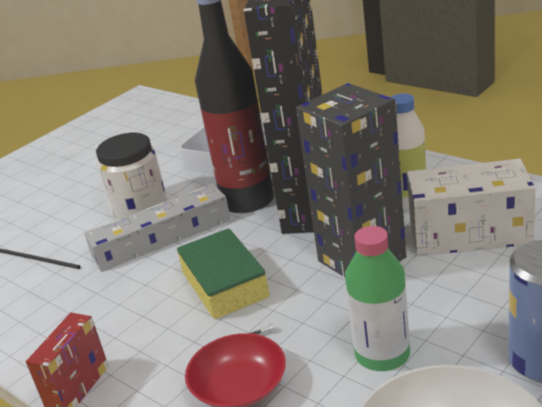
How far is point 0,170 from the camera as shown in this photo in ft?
4.250

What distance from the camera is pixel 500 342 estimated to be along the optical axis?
0.785 meters

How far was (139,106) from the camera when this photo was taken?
1437 millimetres

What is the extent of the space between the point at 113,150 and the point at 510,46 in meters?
2.845

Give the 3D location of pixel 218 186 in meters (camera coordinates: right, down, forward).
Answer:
(-0.072, -0.024, 1.069)

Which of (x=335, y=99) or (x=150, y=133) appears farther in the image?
(x=150, y=133)

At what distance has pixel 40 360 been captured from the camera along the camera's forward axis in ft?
2.479

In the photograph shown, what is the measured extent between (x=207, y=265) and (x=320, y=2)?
10.287ft

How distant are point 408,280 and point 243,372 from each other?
0.734 feet

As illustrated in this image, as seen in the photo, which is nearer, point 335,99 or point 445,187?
point 335,99

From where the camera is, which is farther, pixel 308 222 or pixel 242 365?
pixel 308 222

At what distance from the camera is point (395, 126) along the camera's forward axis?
0.836 m

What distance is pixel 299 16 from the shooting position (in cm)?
92.1

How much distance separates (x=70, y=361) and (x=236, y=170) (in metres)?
0.357

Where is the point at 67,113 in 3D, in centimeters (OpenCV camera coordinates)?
(-93.7, -41.5, 360.8)

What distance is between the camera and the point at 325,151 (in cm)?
83.1

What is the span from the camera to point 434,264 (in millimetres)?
908
